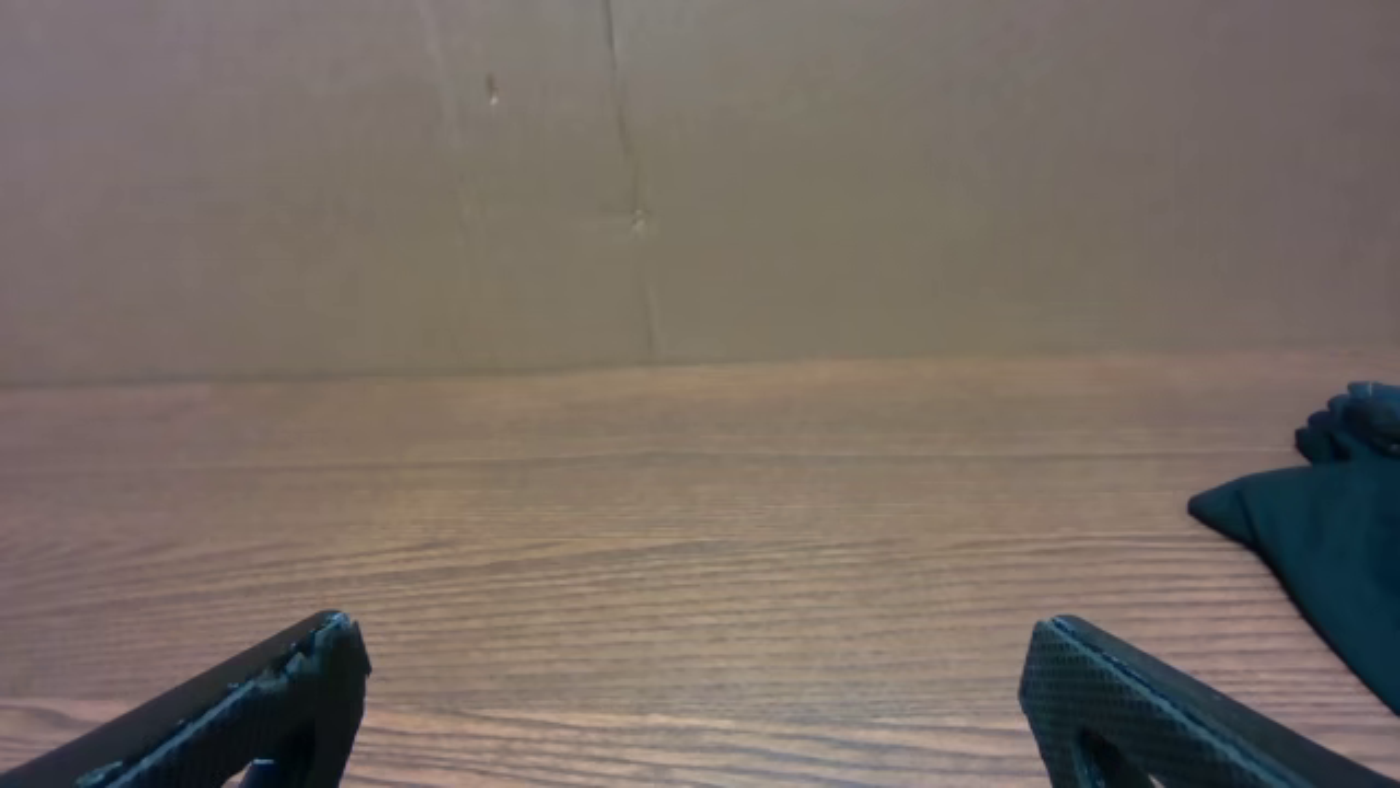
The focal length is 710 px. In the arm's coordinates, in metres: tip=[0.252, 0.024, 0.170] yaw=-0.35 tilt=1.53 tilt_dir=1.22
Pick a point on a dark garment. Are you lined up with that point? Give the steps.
Dark garment: pixel (1309, 515)
Spot straight below the gripper: below the image
Error right in the image ≈ 0.295 m
Error up in the image ≈ 0.221 m
Image right, in the arm's axes = (cos(yaw), sin(yaw)) = (cos(-0.35), sin(-0.35)) = (0.939, -0.343)
Image up, in the arm's axes = (-sin(yaw), cos(yaw)) = (0.343, 0.939)
Move = error right × image right + error up × image up = 0.295 × (0.939, -0.343) + 0.221 × (0.343, 0.939) = (0.353, 0.106) m
New position = tip + move = (0.252, 0.024) + (0.353, 0.106) = (0.605, 0.130) m
Length of the move = √(0.353² + 0.106²) = 0.369 m
Lined up (within 0.02 m)? 0.369 ≥ 0.02, so no
